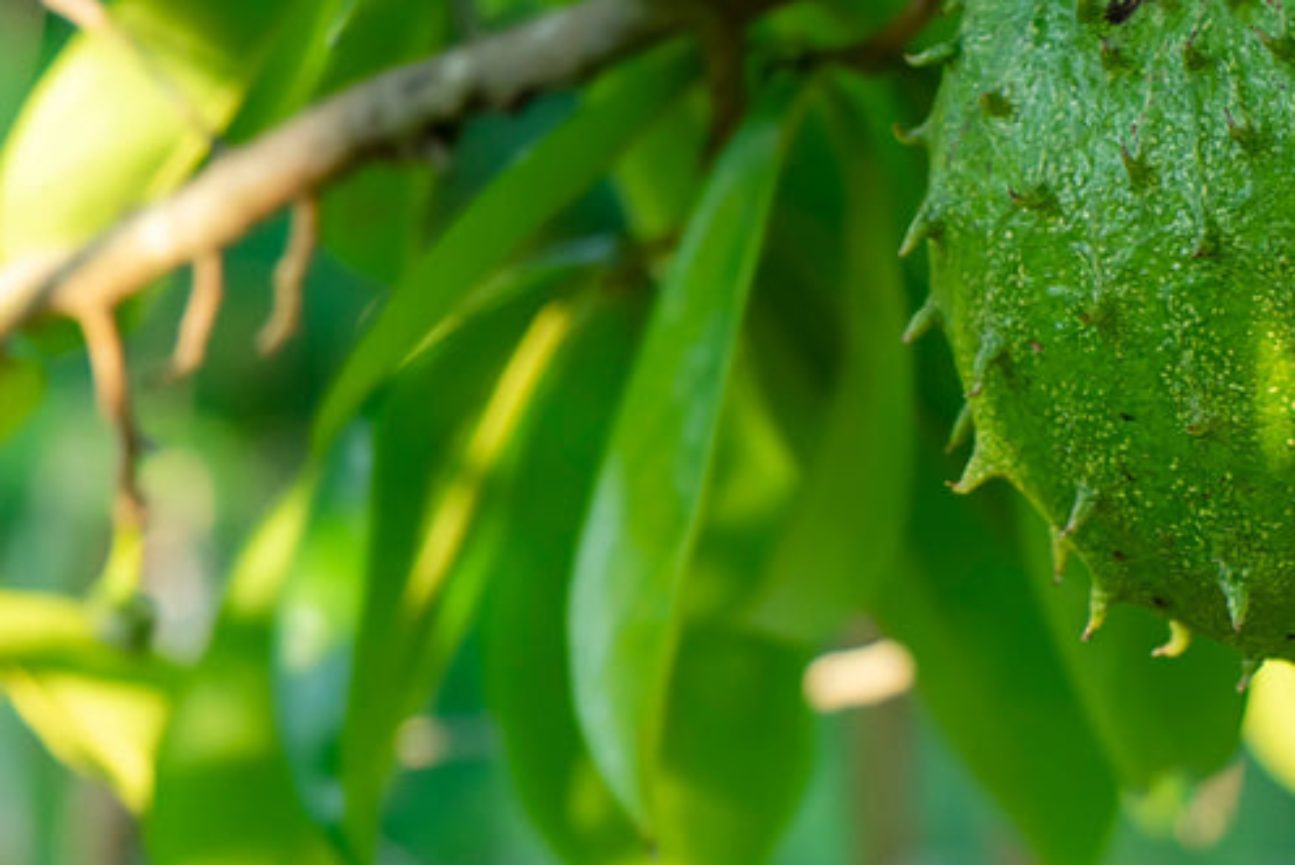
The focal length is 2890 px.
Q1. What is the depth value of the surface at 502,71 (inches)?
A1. 22.5

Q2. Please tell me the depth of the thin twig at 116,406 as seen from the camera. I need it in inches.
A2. 23.9

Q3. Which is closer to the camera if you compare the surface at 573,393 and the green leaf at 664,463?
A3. green leaf at 664,463

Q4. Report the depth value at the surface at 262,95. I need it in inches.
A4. 25.0

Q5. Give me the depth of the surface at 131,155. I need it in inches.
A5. 24.6

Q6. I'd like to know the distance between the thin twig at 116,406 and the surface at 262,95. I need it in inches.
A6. 3.0

